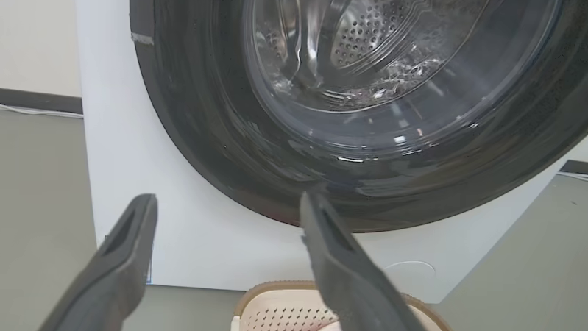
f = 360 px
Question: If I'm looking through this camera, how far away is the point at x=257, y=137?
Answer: The point at x=257, y=137 sits 43.7 cm from the camera.

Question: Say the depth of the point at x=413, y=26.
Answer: The estimated depth of the point at x=413, y=26 from the camera is 45.0 cm.

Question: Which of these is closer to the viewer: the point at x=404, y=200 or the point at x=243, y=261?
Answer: Of the point at x=404, y=200 and the point at x=243, y=261, nearest the camera position is the point at x=404, y=200.

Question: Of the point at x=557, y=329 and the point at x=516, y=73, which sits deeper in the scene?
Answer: Between the point at x=557, y=329 and the point at x=516, y=73, the one lying at greater depth is the point at x=557, y=329.

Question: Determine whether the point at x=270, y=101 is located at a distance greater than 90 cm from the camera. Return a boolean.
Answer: false

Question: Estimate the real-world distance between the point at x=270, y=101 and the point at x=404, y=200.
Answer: A straight line from the point at x=270, y=101 to the point at x=404, y=200 would be 21.8 cm long.

